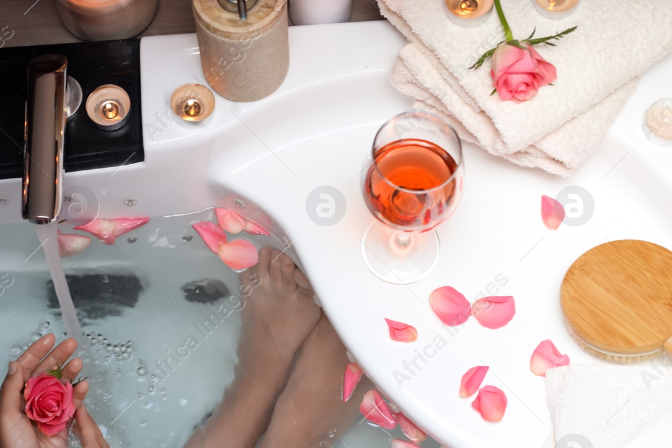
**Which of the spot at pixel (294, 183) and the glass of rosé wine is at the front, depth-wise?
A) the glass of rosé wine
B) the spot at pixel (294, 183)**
A

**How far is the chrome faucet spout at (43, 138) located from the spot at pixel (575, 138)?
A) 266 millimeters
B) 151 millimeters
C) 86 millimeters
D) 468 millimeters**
D

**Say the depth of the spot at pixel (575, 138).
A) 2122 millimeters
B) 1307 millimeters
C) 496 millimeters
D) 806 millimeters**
D

